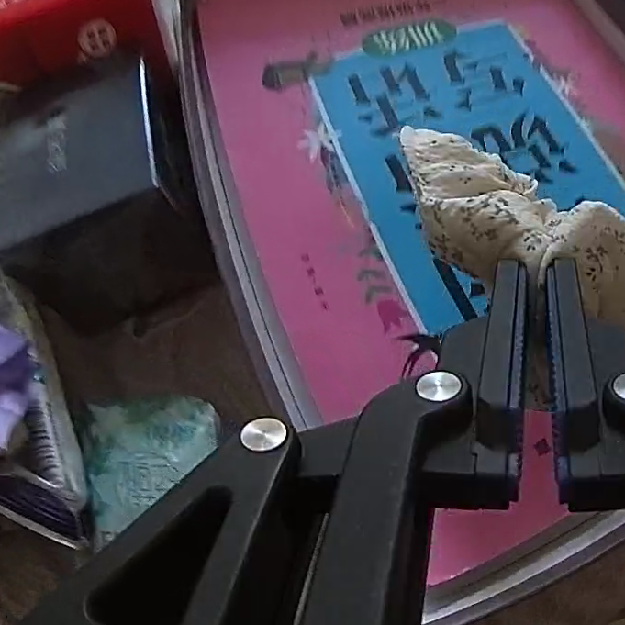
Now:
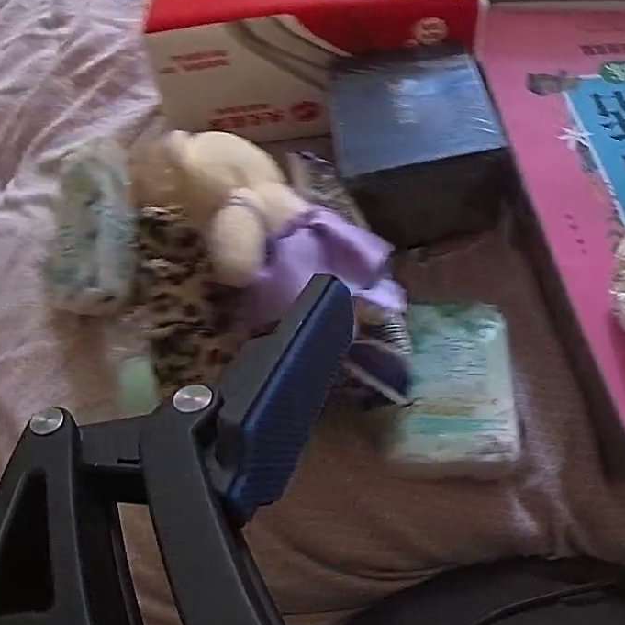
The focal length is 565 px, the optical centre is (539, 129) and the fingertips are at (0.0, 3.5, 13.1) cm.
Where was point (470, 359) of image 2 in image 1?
[159, 480]
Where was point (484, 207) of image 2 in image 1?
[176, 262]
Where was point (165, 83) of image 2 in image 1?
out of view
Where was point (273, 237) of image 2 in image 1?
out of view
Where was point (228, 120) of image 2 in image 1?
out of view
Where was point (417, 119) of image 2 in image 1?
[68, 163]
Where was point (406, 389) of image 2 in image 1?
[90, 525]
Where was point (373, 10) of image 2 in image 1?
[36, 27]
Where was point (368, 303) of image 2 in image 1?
out of view
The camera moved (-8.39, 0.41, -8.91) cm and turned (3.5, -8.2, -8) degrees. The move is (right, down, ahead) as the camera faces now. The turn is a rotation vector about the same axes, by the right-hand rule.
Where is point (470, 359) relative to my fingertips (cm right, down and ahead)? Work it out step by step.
Match in image 1: (159, 480)
Lens distortion: too large to triangulate
Estimated depth ~ 21.8 cm
Right of the camera ~ -2.9 cm
Down from the camera ~ 9.5 cm
Offset = (right, down, depth) - fingertips = (-2.9, 9.5, 21.8) - (0.0, 3.5, 13.1) = (-2.9, 6.0, 8.7) cm
Between the fingers? no
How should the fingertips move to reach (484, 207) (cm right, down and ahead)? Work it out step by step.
Match in image 1: (176, 262)
Lens distortion: too large to triangulate
Estimated depth ~ 27.8 cm
Right of the camera = (x - centre x) * depth / focal length = (484 - 539) * 27.8 / 565 = -2.7 cm
Down from the camera = (y - centre y) * depth / focal length = (207 - 129) * 27.8 / 565 = 3.8 cm
Offset = (right, down, depth) - fingertips = (-2.7, 3.8, 27.8) - (0.0, 3.5, 13.1) = (-2.7, 0.3, 14.7) cm
Between the fingers? no
